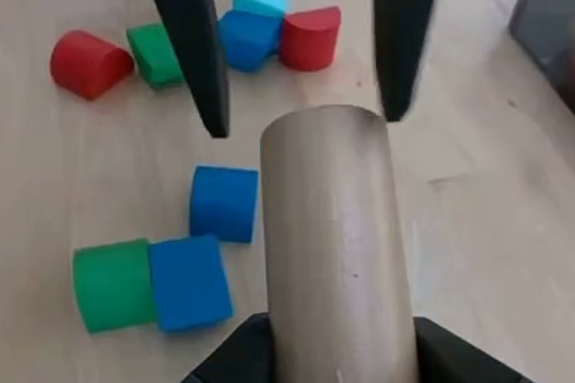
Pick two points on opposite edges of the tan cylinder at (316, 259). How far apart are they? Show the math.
True span ~ 2.9 cm
Edges: (265, 263), (403, 253)
Span in pixels = sqrt((403 - 265)**2 + (263 - 253)**2) = 138 px
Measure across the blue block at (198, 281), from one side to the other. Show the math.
True span ~ 2.9 cm
Edges: (154, 289), (225, 277)
Span in pixels = sqrt((225 - 154)**2 + (289 - 277)**2) = 72 px
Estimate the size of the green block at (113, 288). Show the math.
True span ~ 3.4 cm
Edges: (107, 246), (120, 327)
Span in pixels = sqrt((120 - 107)**2 + (327 - 246)**2) = 82 px
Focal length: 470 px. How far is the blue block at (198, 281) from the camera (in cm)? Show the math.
Depth = focal length * true span / span in pixels = 470 * 2.9 / 72 = 18.9 cm
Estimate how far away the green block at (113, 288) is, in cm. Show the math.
Depth = focal length * true span / span in pixels = 470 * 3.4 / 82 = 19.5 cm
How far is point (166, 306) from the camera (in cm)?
18.6
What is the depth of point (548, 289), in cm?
23.3
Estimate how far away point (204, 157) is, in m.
0.254
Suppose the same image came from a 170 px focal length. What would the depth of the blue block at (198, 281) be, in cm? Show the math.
Depth = focal length * true span / span in pixels = 170 * 2.9 / 72 = 6.8 cm
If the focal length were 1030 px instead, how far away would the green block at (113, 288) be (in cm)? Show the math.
Depth = focal length * true span / span in pixels = 1030 * 3.4 / 82 = 42.7 cm
